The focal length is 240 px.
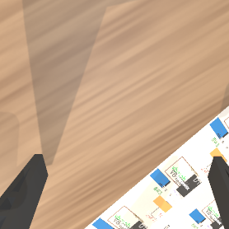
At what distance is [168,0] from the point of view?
0.127 metres

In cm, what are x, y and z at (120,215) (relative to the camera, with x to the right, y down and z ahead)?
(0.5, 7.1, 16.5)

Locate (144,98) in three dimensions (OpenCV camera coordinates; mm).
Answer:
(18, -9, 141)

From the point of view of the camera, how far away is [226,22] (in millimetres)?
136

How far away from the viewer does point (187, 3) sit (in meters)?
0.129

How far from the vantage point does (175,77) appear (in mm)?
140

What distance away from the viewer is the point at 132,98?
140mm

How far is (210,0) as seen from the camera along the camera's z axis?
5.14 inches

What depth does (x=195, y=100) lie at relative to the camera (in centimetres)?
14.8

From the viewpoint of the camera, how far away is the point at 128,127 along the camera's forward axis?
14.5 cm

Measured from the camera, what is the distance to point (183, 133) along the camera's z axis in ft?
0.504
